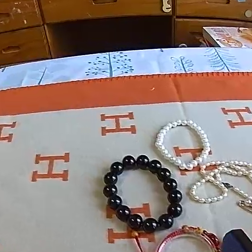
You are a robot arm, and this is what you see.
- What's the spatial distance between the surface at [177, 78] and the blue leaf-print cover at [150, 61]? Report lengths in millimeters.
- 77 millimeters
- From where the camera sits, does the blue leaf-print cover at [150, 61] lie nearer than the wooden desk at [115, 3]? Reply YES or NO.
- YES
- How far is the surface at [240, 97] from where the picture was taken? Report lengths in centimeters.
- 40 centimeters
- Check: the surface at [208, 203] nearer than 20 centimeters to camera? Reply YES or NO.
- NO
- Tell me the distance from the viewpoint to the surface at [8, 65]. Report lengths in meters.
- 1.10 meters
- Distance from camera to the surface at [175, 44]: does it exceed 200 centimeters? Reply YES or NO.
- NO
